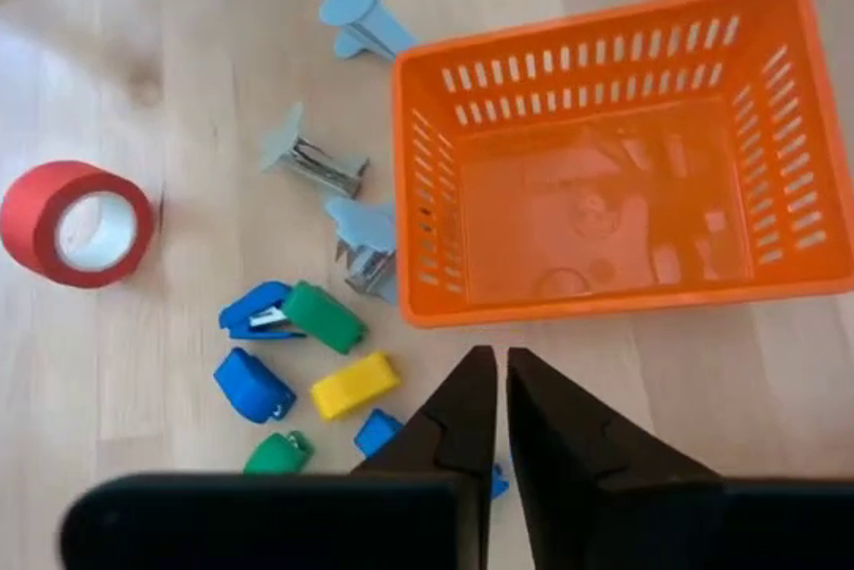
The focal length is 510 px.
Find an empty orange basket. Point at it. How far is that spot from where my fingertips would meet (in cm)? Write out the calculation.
Where the fingertips would meet: pixel (506, 372), depth: about 10.9 cm
Empty orange basket: pixel (633, 174), depth: about 23.1 cm
Ahead = object depth - fingertip depth = 23.1 - 10.9 = 12.2 cm
Right of the fingertips: about 6.9 cm
Down from the fingertips: about -6.8 cm
Total distance = sqrt(ahead^2 + right^2 + down^2) = sqrt(12.2^2 + 6.9^2 + (-6.8)^2) = 15.6 cm
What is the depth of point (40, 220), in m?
0.229
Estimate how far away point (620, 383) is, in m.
0.219
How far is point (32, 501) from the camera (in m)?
0.272
